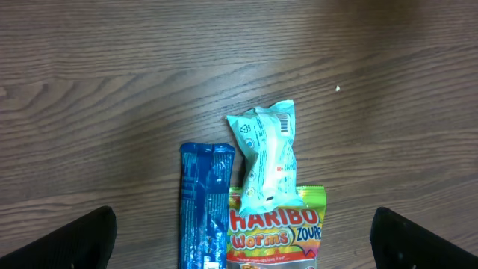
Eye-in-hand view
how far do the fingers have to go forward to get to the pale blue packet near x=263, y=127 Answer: Roughly 0.170m ahead of the tips.
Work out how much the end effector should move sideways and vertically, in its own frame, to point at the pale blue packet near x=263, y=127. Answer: The sideways and vertical offset from the gripper's axis to the pale blue packet near x=263, y=127 is 0.026m right and 0.037m down.
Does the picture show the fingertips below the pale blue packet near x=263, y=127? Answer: Yes.
